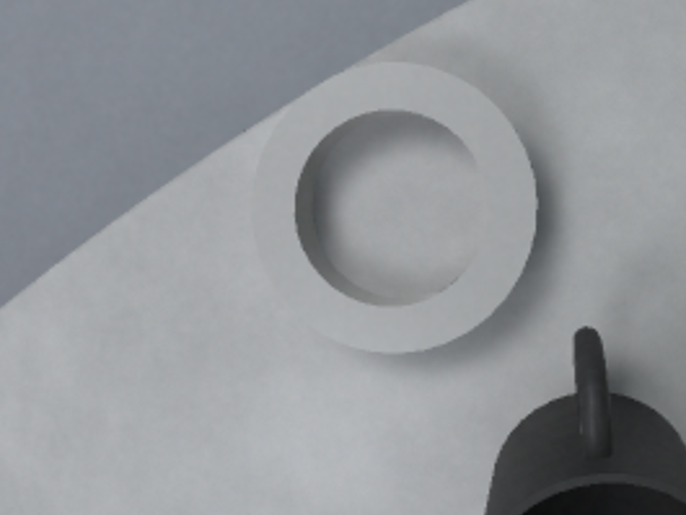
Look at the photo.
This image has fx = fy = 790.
Estimate the camera's range to the surface at [221, 498].
[1] 25.8cm
[2] 50.8cm
[3] 36.2cm
[3] 36.2cm
Camera distance of the surface at [368, 449]?
[1] 69.9cm
[2] 34.1cm
[2] 34.1cm
Is it more than 30cm from the camera to the surface at [187, 399]?
[1] No
[2] Yes
[2] Yes
Determine whether the surface at [449, 329] or the surface at [84, 467] is closer to the camera.
[1] the surface at [84, 467]
[2] the surface at [449, 329]
[2] the surface at [449, 329]
